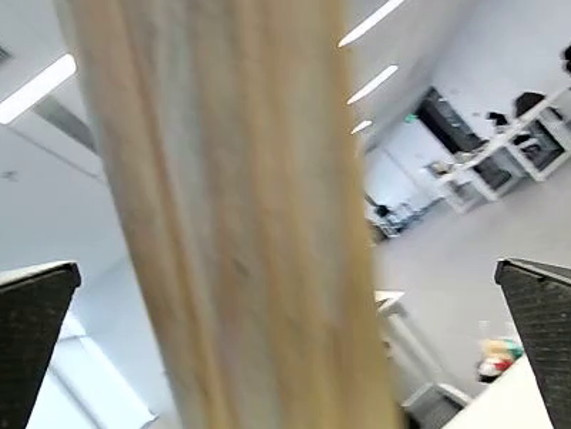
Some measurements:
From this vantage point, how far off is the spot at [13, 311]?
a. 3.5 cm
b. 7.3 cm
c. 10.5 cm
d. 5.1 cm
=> b
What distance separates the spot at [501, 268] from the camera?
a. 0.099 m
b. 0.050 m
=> a
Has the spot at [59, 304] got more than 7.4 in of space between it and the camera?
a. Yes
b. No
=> b
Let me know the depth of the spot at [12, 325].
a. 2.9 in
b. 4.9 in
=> a
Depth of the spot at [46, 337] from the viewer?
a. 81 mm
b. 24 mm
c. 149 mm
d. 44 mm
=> a
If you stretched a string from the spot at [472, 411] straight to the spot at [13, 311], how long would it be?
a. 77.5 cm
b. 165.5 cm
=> a
